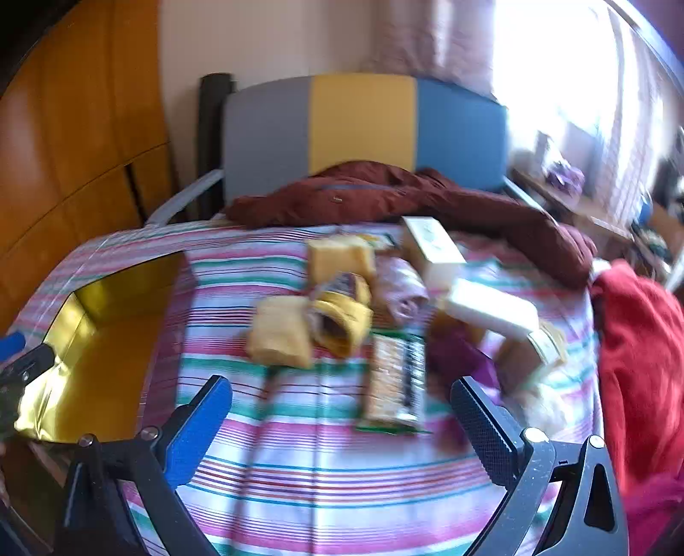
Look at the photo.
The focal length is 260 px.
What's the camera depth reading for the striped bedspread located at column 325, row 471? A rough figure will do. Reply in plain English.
Its depth is about 0.17 m.
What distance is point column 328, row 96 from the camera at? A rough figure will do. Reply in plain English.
It's 0.74 m away.
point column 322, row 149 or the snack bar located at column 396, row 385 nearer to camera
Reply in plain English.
That's the snack bar located at column 396, row 385.
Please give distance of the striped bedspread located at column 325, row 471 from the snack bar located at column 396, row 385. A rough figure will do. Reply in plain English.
It comes to 0.09 m.
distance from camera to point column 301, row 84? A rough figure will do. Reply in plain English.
About 0.73 m.
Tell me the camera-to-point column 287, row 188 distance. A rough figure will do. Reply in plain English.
Depth: 0.39 m.
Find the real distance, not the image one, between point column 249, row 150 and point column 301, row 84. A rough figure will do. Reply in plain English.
~0.33 m
